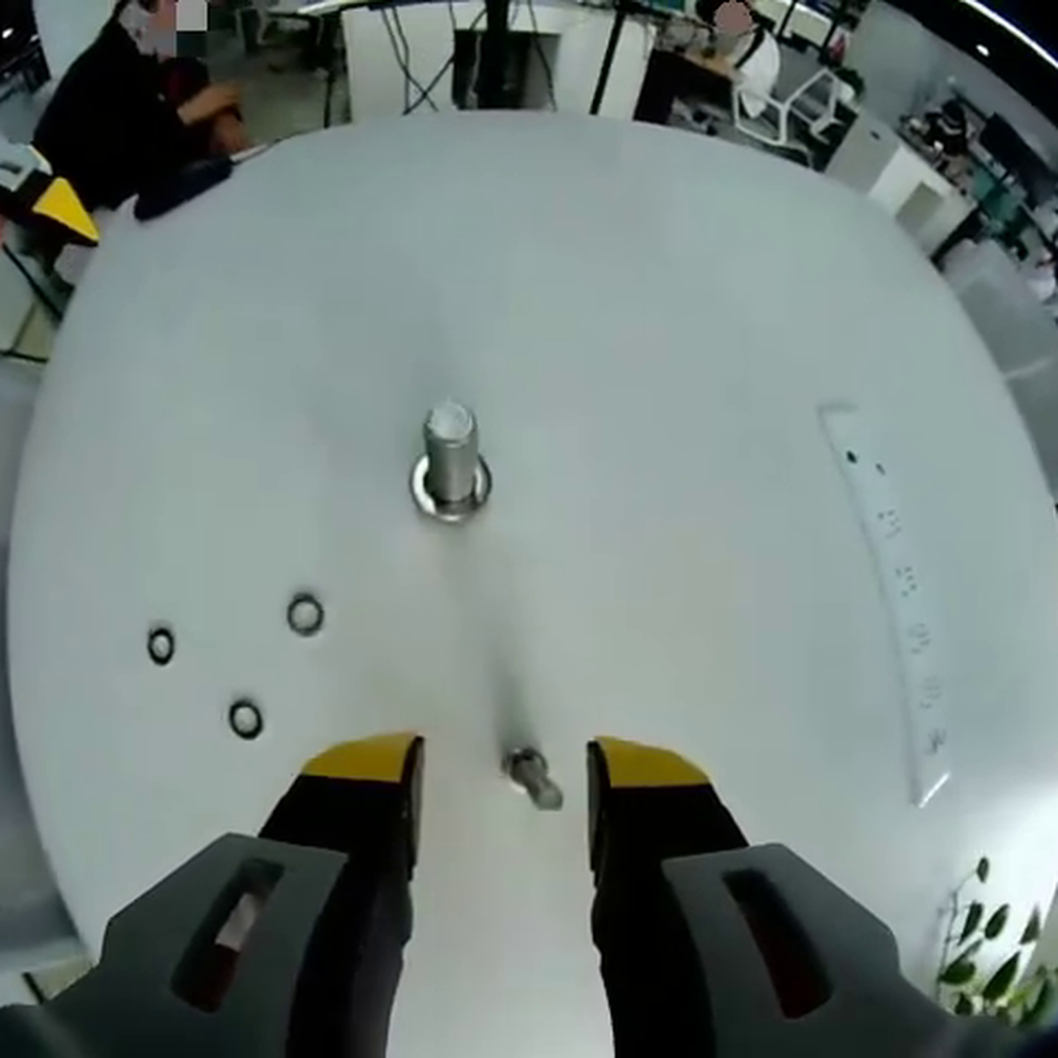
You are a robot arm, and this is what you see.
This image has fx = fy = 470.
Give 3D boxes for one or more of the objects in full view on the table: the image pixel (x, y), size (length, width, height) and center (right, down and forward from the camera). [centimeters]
small metal bolt: [450, 481], [3.4, 2.8, 6.6], [-3.2, -2.3, 18.4] cm

